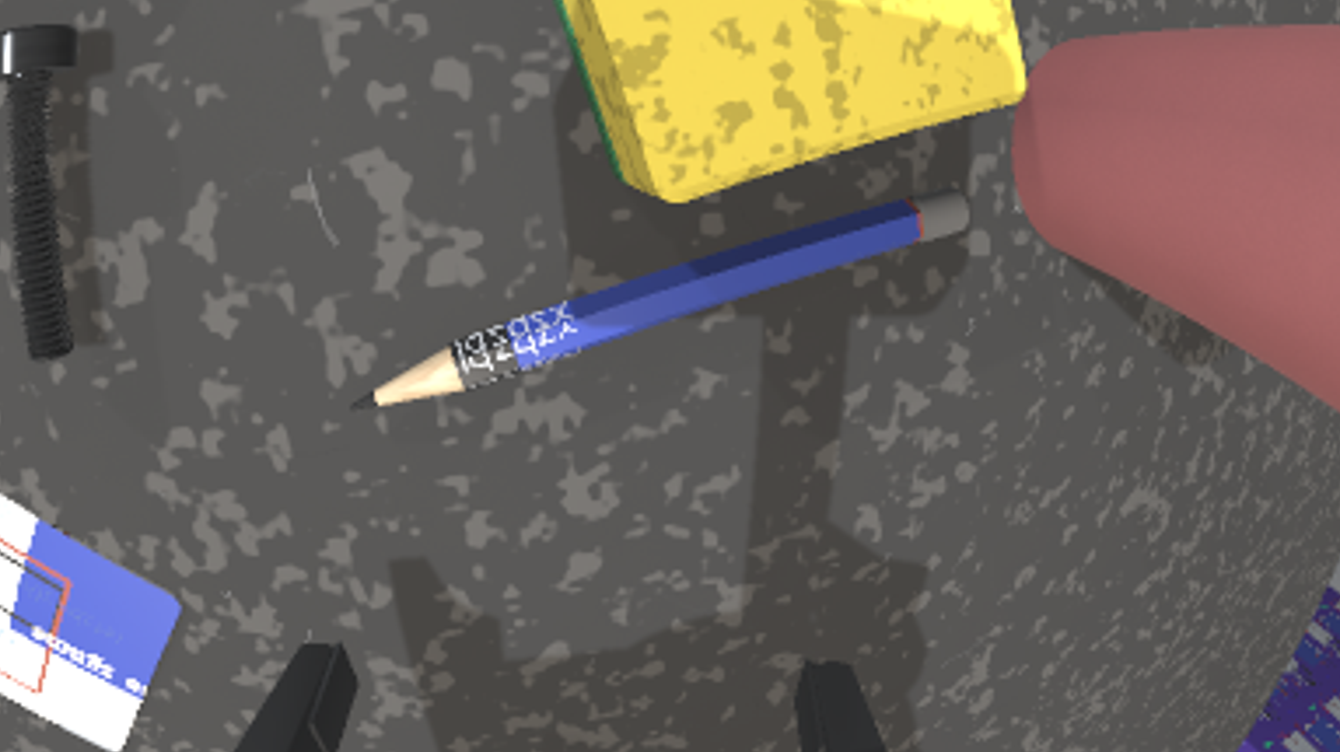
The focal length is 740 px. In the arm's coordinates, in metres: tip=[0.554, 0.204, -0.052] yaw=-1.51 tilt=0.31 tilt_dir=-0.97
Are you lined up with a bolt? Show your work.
Bolt: pixel (36, 215)
Going straight down, the gripper lands at: (534, 541)
Offset right in the image ≈ -0.071 m
Offset up in the image ≈ 0.067 m
Image right, in the arm's axes = (cos(yaw), sin(yaw)) = (cos(-1.51), sin(-1.51)) = (0.061, -0.998)
Image up, in the arm's axes = (-sin(yaw), cos(yaw)) = (0.998, 0.061)
Move = offset right × image right + offset up × image up = -0.071 × (0.061, -0.998) + 0.067 × (0.998, 0.061) = (0.063, 0.075) m
New position = tip + move = (0.554, 0.204) + (0.063, 0.075) = (0.617, 0.279) m
Distance to move = √(0.063² + 0.075²) = 0.098 m
Lined up (within 0.02 m)? 0.098 ≥ 0.02, so no
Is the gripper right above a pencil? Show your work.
Pencil: pixel (676, 295)
Going straight down, the gripper lands at: (534, 541)
Offset right in the image ≈ 0.023 m
Offset up in the image ≈ 0.045 m
Image right, in the arm's axes = (cos(yaw), sin(yaw)) = (cos(-1.51), sin(-1.51)) = (0.061, -0.998)
Image up, in the arm's axes = (-sin(yaw), cos(yaw)) = (0.998, 0.061)
Move = offset right × image right + offset up × image up = 0.023 × (0.061, -0.998) + 0.045 × (0.998, 0.061) = (0.046, -0.020) m
New position = tip + move = (0.554, 0.204) + (0.046, -0.020) = (0.600, 0.184) m
Distance to move = √(0.046² + (-0.020)²) = 0.050 m
Lined up (within 0.02 m)? 0.050 ≥ 0.02, so no
